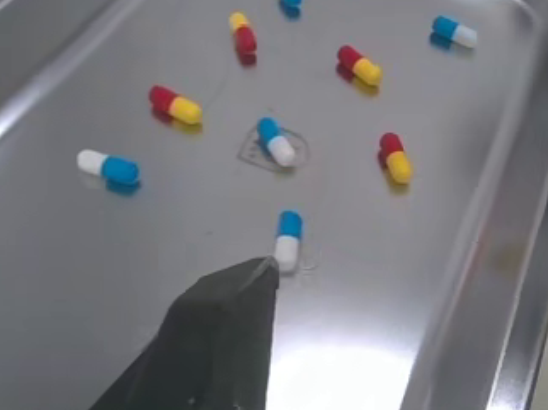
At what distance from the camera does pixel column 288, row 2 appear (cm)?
Approximately 27.6 cm

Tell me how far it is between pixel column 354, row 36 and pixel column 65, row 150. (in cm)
Approximately 11.8 cm

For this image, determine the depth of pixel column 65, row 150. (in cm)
Approximately 23.4 cm

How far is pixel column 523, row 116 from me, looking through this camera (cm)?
Approximately 24.1 cm

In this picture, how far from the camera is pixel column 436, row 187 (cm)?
Approximately 22.4 cm

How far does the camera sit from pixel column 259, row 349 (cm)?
Approximately 8.9 cm

